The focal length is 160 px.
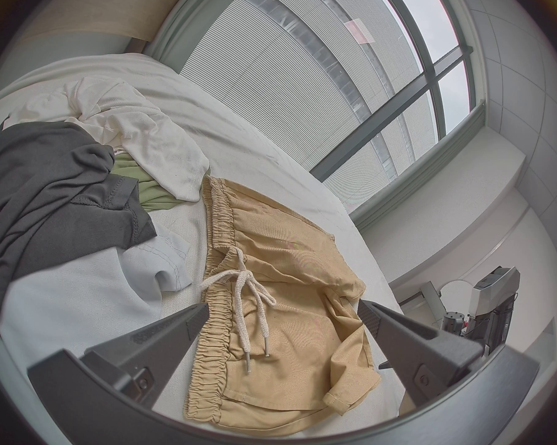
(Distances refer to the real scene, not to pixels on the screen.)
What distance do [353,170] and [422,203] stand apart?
1.07 m

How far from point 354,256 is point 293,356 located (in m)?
0.59

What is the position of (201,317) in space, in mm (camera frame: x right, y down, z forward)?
(-43, 52, 75)

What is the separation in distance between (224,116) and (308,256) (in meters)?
0.67

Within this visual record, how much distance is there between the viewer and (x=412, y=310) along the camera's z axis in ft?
5.57

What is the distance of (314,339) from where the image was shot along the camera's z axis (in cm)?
21.4

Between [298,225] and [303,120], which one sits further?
[303,120]

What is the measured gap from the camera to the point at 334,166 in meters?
1.33

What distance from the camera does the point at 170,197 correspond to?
191 mm

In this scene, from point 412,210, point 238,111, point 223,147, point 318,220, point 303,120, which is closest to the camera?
point 223,147

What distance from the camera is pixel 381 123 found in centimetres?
107.9

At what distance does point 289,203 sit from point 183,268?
1.226 ft

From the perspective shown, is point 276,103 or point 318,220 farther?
point 276,103

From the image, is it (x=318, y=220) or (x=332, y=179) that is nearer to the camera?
(x=318, y=220)

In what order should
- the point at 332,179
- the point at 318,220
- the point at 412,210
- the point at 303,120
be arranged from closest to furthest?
the point at 318,220, the point at 303,120, the point at 332,179, the point at 412,210

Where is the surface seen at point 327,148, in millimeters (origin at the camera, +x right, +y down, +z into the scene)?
(438, -669, 1339)

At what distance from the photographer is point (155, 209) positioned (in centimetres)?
17.0

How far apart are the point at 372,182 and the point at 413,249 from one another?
0.94m

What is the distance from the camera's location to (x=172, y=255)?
0.14m

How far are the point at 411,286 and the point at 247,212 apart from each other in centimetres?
247.9

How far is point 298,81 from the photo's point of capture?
883mm

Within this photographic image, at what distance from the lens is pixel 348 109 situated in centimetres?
108.3

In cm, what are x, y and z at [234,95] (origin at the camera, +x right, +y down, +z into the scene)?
(-29.0, -83.4, 86.5)
